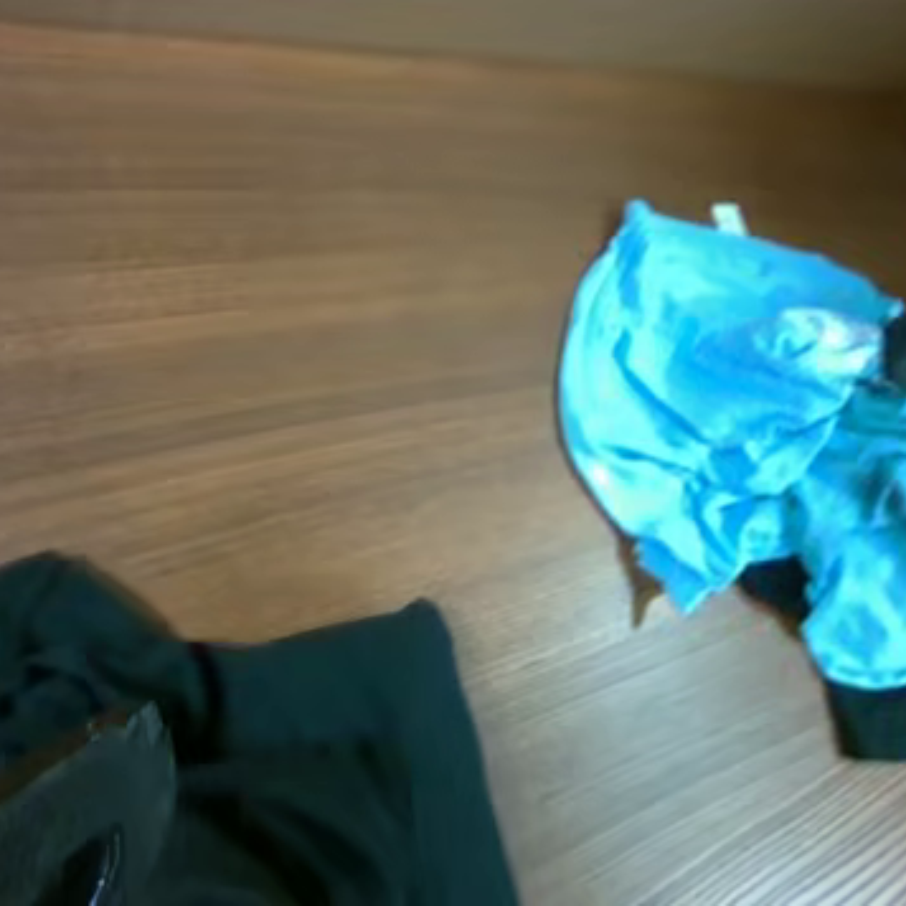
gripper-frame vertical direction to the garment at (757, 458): Down.
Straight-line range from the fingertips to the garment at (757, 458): 41 centimetres.
